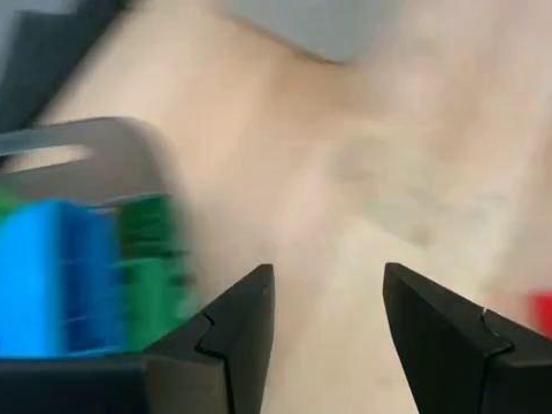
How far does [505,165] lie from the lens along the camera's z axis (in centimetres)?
24.6

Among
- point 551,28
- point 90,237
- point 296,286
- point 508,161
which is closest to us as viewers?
point 90,237

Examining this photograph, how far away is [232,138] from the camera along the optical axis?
9.71 inches

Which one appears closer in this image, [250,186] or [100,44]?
[250,186]

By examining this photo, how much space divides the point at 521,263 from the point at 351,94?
0.516 feet

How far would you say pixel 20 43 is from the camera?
259 mm

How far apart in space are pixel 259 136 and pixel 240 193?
41mm

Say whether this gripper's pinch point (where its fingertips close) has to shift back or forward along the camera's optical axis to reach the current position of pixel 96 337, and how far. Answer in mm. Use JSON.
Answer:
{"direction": "forward", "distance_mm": 38}

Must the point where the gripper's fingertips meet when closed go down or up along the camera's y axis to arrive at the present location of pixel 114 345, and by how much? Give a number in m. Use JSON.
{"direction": "down", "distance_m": 0.036}

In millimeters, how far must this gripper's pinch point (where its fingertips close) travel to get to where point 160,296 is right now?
84

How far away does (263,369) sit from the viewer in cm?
8.8

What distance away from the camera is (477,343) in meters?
0.060

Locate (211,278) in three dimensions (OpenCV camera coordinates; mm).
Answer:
(-38, 43, 223)

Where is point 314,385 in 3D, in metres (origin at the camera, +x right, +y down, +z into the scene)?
(0.022, 0.102, 0.209)

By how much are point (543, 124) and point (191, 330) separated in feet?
0.949

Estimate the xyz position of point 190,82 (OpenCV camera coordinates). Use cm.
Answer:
(-5.8, -8.5, 25.6)

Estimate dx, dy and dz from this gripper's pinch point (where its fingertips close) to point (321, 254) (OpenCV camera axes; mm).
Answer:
(13, 9, 120)

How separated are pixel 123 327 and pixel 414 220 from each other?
0.579 feet

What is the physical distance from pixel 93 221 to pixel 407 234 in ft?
0.580

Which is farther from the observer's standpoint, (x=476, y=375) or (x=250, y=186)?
(x=250, y=186)

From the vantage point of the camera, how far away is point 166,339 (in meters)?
0.064

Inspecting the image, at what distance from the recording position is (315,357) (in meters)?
0.213

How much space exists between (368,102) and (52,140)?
0.624ft

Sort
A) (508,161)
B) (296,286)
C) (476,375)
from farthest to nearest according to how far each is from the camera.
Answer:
(508,161)
(296,286)
(476,375)

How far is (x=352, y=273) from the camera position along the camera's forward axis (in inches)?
8.89

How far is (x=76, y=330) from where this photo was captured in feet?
0.465

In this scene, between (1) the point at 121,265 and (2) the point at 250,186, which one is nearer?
(1) the point at 121,265
